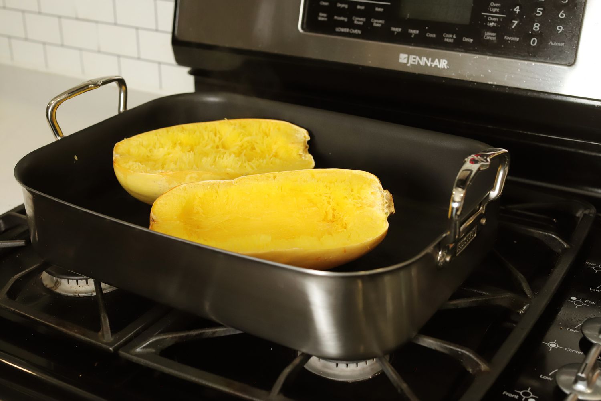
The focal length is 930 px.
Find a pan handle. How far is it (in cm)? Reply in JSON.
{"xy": [458, 199], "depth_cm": 71.6}
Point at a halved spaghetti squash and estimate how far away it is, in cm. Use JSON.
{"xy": [282, 215], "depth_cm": 85.3}
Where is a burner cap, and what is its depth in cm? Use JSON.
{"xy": [344, 369], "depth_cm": 75.9}
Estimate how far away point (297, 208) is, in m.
0.861
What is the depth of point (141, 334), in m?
0.773
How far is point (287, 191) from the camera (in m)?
0.876
